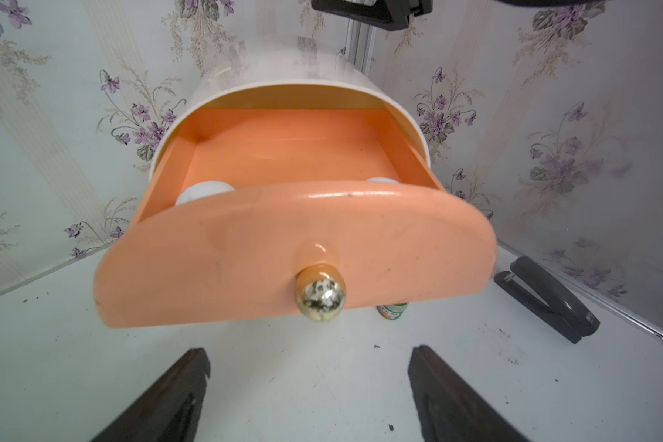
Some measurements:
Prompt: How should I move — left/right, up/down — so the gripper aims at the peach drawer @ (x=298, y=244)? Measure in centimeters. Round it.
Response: left: 0 centimetres, then up: 3 centimetres

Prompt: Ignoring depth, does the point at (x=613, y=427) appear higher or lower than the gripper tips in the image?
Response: lower

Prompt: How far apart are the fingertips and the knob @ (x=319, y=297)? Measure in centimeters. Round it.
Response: 2 centimetres

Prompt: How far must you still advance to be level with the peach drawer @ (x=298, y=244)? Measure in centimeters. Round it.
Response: 2 centimetres

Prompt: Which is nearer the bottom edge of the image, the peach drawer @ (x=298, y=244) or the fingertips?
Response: the fingertips

